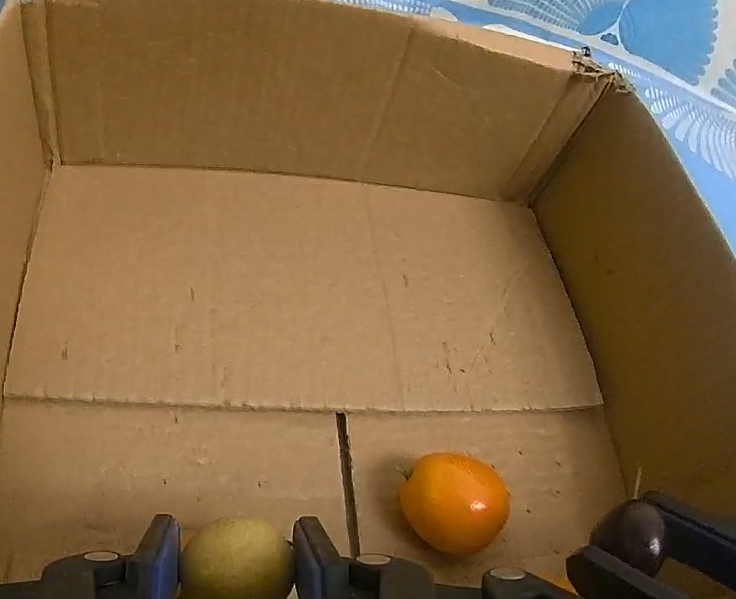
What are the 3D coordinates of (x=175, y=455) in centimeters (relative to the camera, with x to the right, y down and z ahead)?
(-7.1, 5.7, 21.5)

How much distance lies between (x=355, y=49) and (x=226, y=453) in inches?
7.07

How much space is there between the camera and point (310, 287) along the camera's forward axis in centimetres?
27.7

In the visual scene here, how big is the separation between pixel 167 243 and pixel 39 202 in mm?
65

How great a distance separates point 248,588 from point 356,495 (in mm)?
108

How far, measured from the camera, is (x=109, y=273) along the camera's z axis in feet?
0.82

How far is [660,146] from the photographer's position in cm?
25.9

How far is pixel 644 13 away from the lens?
537 millimetres

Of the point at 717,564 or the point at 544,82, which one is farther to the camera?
the point at 544,82

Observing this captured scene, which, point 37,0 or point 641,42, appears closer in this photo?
point 37,0

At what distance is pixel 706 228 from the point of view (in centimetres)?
23.3

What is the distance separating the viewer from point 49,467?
0.20m

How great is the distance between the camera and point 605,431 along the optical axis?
277mm

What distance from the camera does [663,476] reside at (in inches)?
9.51

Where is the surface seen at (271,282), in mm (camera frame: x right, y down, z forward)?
(-42, -8, 272)

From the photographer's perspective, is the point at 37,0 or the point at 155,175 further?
the point at 155,175

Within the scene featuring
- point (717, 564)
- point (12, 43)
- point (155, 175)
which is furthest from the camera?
point (155, 175)

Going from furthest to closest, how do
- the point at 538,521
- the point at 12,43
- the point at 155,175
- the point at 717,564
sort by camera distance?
1. the point at 155,175
2. the point at 538,521
3. the point at 12,43
4. the point at 717,564

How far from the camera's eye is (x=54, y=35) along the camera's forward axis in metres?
0.22

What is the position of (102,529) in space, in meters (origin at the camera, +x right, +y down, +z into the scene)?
(-0.091, 0.080, 0.190)

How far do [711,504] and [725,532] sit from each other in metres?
0.08

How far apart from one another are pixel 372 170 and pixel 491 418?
139 millimetres

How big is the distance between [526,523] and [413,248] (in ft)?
0.46
